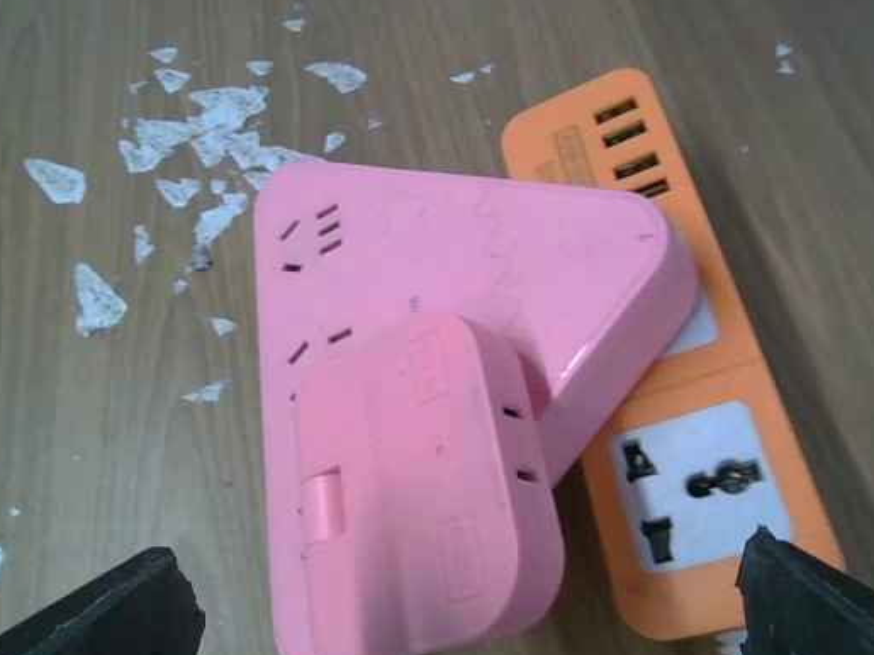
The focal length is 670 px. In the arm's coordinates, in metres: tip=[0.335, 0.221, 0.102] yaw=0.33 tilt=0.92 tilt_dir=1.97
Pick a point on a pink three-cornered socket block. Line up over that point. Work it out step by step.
Pink three-cornered socket block: at (481, 268)
Spot straight below the gripper: (478, 598)
Gap right in the image ≈ 0.001 m
Gap up in the image ≈ 0.077 m
Image right, in the arm's axes = (cos(yaw), sin(yaw)) = (cos(0.33), sin(0.33)) = (0.946, 0.324)
Image up, in the arm's axes = (-sin(yaw), cos(yaw)) = (-0.324, 0.946)
Move = gap right · image right + gap up · image up = 0.001 · (0.946, 0.324) + 0.077 · (-0.324, 0.946) = (-0.024, 0.073) m
Goal = tip + move = (0.335, 0.221) + (-0.024, 0.073) = (0.311, 0.294) m
Length of the move = √((-0.024)² + 0.073²) = 0.077 m
Lined up before moving (within 0.02 m)? 0.077 ≥ 0.02, so no
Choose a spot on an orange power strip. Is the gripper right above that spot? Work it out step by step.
Orange power strip: at (693, 489)
Spot straight below the gripper: (478, 598)
Gap right in the image ≈ 0.047 m
Gap up in the image ≈ 0.027 m
Image right, in the arm's axes = (cos(yaw), sin(yaw)) = (cos(0.33), sin(0.33)) = (0.946, 0.324)
Image up, in the arm's axes = (-sin(yaw), cos(yaw)) = (-0.324, 0.946)
Move = gap right · image right + gap up · image up = 0.047 · (0.946, 0.324) + 0.027 · (-0.324, 0.946) = (0.036, 0.041) m
Goal = tip + move = (0.335, 0.221) + (0.036, 0.041) = (0.371, 0.262) m
Length of the move = √(0.036² + 0.041²) = 0.055 m
Lined up (within 0.02 m)? 0.055 ≥ 0.02, so no
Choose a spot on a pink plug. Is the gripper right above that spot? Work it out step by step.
Pink plug: at (413, 489)
Spot straight below the gripper: (478, 598)
Gap right in the image ≈ -0.012 m
Gap up in the image ≈ 0.020 m
Image right, in the arm's axes = (cos(yaw), sin(yaw)) = (cos(0.33), sin(0.33)) = (0.946, 0.324)
Image up, in the arm's axes = (-sin(yaw), cos(yaw)) = (-0.324, 0.946)
Move = gap right · image right + gap up · image up = -0.012 · (0.946, 0.324) + 0.020 · (-0.324, 0.946) = (-0.018, 0.015) m
Goal = tip + move = (0.335, 0.221) + (-0.018, 0.015) = (0.317, 0.236) m
Length of the move = √((-0.018)² + 0.015²) = 0.023 m
Lined up (within 0.02 m)? 0.023 ≥ 0.02, so no
